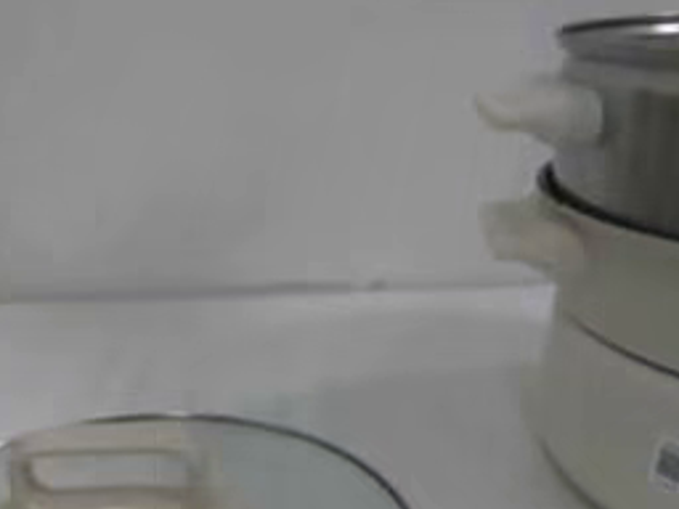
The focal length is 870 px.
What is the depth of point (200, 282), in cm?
74.9
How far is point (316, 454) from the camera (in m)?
0.487
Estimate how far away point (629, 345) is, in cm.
37.8
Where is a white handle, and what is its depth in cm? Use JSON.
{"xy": [545, 107], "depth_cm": 37.5}
